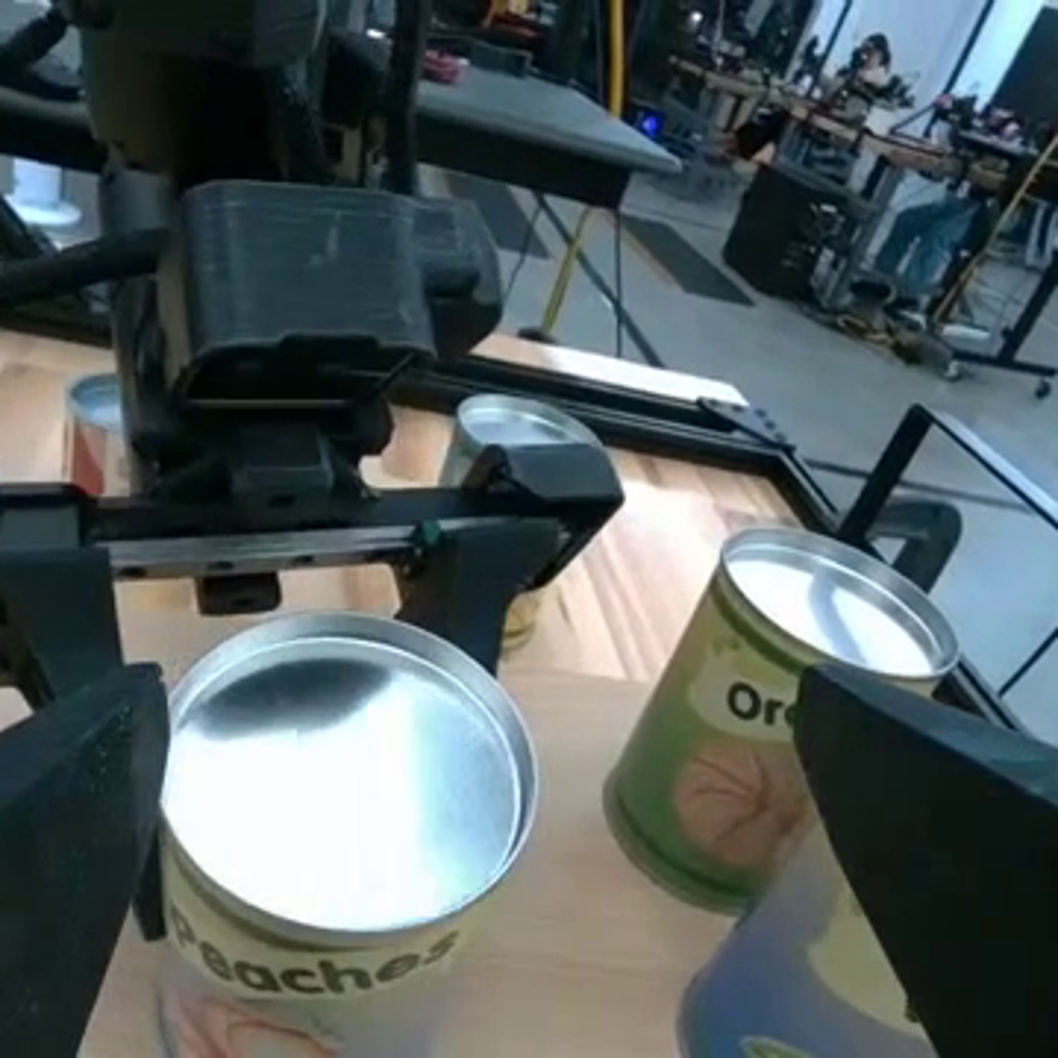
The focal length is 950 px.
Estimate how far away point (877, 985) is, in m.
0.191
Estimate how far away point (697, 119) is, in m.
4.699
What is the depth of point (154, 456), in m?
0.221
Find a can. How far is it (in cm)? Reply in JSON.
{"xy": [809, 603], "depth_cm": 26.4}
